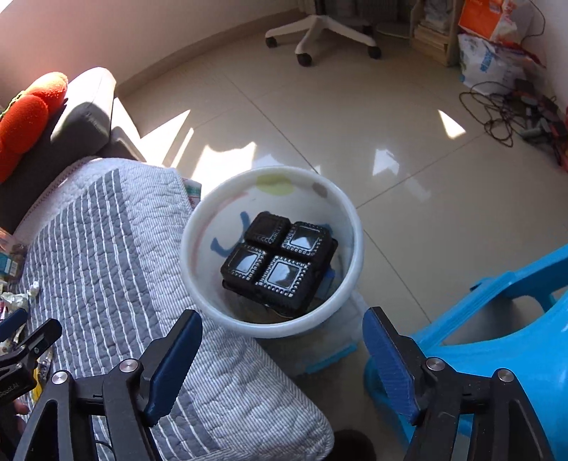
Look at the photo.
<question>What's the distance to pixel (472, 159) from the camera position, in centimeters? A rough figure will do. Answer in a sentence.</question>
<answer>From the lens, pixel (472, 159) is about 60cm away.</answer>
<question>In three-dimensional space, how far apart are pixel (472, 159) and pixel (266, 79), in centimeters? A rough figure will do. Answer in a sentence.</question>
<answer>The direct distance between pixel (472, 159) and pixel (266, 79) works out to 83cm.</answer>
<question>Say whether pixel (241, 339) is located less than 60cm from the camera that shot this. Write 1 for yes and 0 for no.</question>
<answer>1</answer>
